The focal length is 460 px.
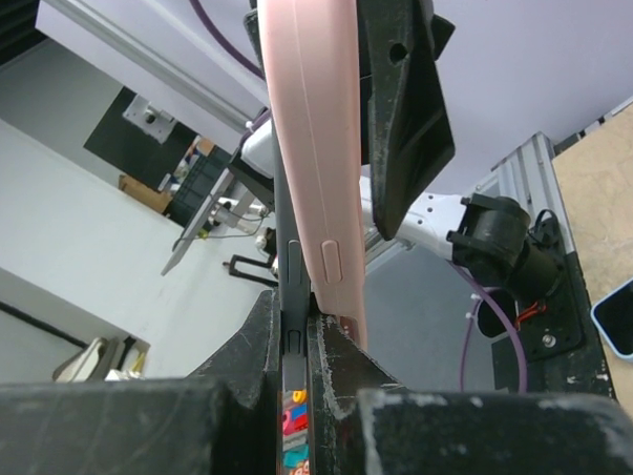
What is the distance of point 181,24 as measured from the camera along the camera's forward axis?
85.7 cm

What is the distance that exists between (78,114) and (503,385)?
3.464 m

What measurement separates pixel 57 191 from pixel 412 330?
269.6cm

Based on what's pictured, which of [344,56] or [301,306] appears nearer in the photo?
[344,56]

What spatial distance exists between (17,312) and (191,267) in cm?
102.0

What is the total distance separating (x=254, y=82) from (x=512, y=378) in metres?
0.645

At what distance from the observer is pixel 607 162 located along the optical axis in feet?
1.962

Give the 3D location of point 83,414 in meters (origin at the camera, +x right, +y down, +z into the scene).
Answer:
(-0.017, 0.013, 0.032)

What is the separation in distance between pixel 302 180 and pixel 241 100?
0.809 m

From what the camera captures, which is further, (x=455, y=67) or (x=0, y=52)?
(x=0, y=52)

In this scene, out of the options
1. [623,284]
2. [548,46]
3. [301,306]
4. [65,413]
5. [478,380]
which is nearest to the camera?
[65,413]

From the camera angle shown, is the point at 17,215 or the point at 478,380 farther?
the point at 17,215

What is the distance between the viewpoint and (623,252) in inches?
19.97

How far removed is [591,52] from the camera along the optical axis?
640mm

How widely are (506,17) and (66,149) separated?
3.096 meters

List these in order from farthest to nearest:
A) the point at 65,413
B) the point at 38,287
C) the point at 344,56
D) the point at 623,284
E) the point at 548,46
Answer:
the point at 38,287, the point at 548,46, the point at 623,284, the point at 344,56, the point at 65,413

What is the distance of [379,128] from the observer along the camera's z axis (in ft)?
0.652

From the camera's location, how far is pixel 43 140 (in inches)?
116.77

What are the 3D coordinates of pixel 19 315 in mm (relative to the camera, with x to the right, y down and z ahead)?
(-1664, 438, 2467)

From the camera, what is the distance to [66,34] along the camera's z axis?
943mm

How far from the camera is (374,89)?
0.664 ft

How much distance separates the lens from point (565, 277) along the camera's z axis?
1.778ft

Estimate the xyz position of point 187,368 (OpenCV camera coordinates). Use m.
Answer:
(-0.745, 0.754, 2.588)
